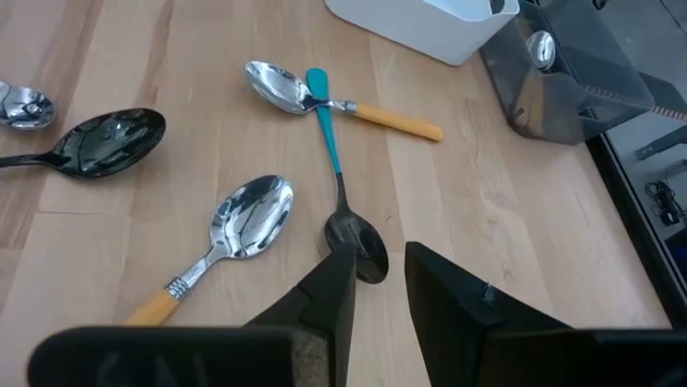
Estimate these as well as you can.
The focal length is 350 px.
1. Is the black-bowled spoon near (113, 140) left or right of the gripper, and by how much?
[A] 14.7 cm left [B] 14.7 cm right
A
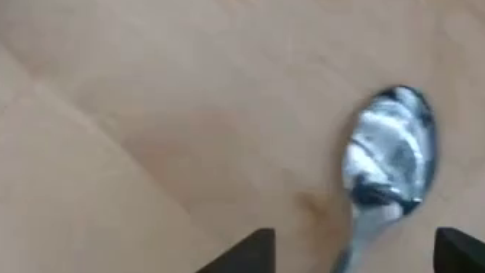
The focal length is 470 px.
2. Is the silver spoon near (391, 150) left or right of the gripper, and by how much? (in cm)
1.3 cm right
